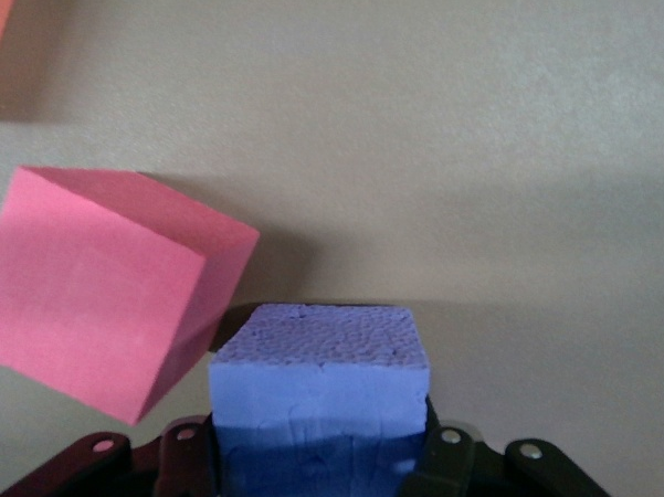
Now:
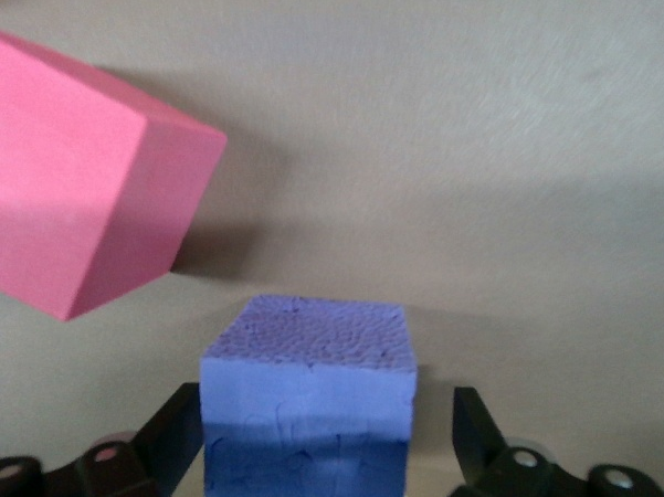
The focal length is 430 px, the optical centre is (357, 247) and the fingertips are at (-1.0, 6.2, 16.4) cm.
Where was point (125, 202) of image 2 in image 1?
[184, 322]
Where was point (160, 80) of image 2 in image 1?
[198, 183]
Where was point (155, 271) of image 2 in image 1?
[198, 355]
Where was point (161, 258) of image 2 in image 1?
[204, 345]
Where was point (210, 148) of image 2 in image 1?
[246, 249]
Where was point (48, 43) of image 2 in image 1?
[101, 162]
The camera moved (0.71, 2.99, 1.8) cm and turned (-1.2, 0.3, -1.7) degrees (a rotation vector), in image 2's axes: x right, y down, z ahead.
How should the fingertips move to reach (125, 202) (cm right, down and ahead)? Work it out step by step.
Same point in image 1: (184, 322)
Lens distortion: small
Corrected for the turn = (184, 322) rotated by (1.2, -0.3, 1.7) degrees = (180, 308)
Parallax in y = 308 - 202 = 106 px
Pixels from centre = 308 - 247 = 61 px
Depth = (focal length × move down - pixels from centre × move ahead) / parallax = (430 × 2.99 - 61 × 1.8) / 106 = (1285.7 - 109.8) / 106 = 1175.9 / 106 = 11.1 cm
Right of the camera = (x - centre x) × depth / focal length = (125 - 357) × 11.1 / 430 = -6.0 cm
Down from the camera = (y - centre y) × depth / focal length = (202 - 247) × 11.1 / 430 = -1.2 cm
Offset = (right, down, depth) - fingertips = (-6.0, -1.2, 11.1) - (-1.0, 6.2, 16.4) = (-5.0, -7.4, -5.3) cm
Between the fingers? no
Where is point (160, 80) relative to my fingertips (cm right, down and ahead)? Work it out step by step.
Same point in image 1: (198, 183)
Lens distortion: small
Corrected for the turn = (198, 183) rotated by (1.2, -0.3, 1.7) degrees = (197, 169)
Parallax in y = 169 - 80 = 89 px
Pixels from centre = 169 - 247 = -78 px
Depth = (focal length × move down - pixels from centre × move ahead) / parallax = (430 × 2.99 - (-78) × 1.8) / 89 = (1285.7 - (-140.4)) / 89 = 1426.1 / 89 = 16.0 cm
Right of the camera = (x - centre x) × depth / focal length = (160 - 357) × 16.0 / 430 = -7.3 cm
Down from the camera = (y - centre y) × depth / focal length = (80 - 247) × 16.0 / 430 = -6.2 cm
Offset = (right, down, depth) - fingertips = (-7.3, -6.2, 16.0) - (-1.0, 6.2, 16.4) = (-6.3, -12.4, -0.4) cm
Between the fingers? no
